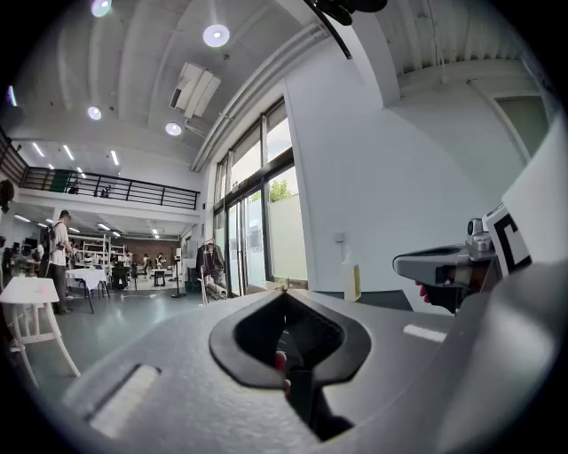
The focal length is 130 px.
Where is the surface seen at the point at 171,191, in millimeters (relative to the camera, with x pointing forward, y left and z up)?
(3930, 3973, 1206)

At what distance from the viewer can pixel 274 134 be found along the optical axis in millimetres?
2470

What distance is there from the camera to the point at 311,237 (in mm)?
1327

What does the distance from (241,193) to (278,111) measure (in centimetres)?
206.0

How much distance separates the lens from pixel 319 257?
1.264m

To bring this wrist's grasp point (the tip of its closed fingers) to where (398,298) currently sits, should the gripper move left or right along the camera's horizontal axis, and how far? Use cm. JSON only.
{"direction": "right", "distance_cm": 56.8}

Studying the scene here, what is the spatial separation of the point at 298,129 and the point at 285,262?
1883 mm

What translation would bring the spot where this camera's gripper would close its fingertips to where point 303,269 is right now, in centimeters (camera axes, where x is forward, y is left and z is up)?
(164.3, -27.0, -54.5)

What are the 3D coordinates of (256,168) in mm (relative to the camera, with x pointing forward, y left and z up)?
(2728, 562, 1196)

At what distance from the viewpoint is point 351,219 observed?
108.8cm

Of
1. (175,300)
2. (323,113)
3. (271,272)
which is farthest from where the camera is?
(175,300)

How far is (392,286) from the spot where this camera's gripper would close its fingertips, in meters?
1.181

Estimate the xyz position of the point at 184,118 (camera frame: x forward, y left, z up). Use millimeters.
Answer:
(2906, 3028, 3264)

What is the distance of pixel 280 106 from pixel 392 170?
2.881m

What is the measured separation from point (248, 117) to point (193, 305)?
4672 millimetres

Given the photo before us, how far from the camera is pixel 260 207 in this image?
245.8 cm

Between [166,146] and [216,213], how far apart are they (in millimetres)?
3341

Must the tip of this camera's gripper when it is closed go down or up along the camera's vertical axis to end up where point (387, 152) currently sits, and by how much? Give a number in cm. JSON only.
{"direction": "up", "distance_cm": 66.5}

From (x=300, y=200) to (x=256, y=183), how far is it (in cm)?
141.0

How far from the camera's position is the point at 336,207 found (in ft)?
3.888

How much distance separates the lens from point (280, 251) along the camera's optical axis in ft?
6.790

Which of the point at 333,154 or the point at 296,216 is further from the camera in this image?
the point at 296,216

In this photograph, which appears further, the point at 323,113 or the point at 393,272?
the point at 323,113

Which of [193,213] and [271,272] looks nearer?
[271,272]

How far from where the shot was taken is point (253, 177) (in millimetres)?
2507

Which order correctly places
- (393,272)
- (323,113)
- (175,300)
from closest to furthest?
(393,272) < (323,113) < (175,300)

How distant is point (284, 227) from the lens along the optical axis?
2.051 m
